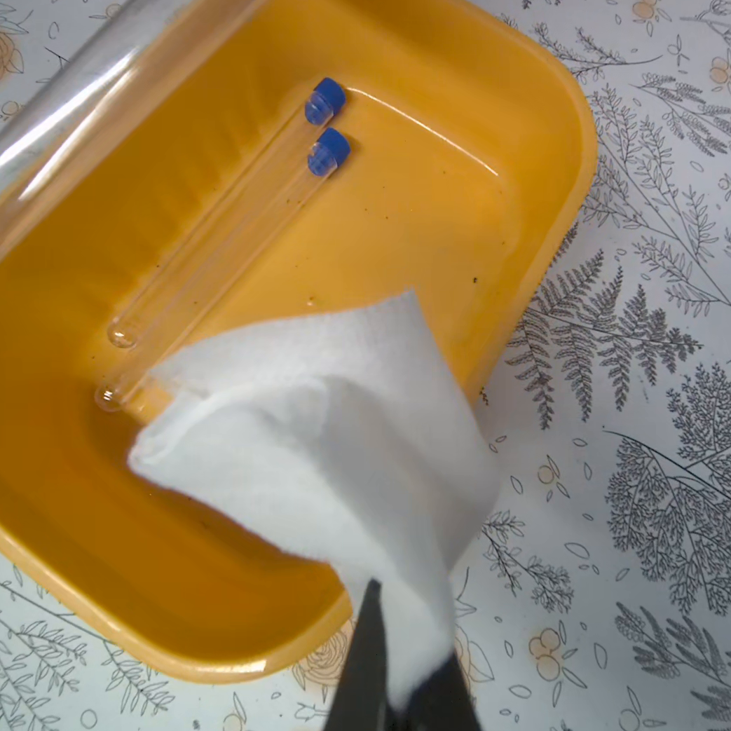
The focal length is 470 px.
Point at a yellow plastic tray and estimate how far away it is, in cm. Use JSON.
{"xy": [445, 212], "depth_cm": 24.2}
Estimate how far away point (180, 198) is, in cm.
21.5
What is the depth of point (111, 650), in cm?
18.9
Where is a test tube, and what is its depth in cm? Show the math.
Position in the image: (254, 223)
Edge pixels: (96, 395), (334, 129)
Apparent size = √((334 - 96)² + (395 - 129)²) = 357 px
Actual size ≈ 16.0 cm
Depth = focal length · actual size / apparent size = 470 · 16.0 / 357 = 21.1 cm
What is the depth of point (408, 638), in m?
0.072
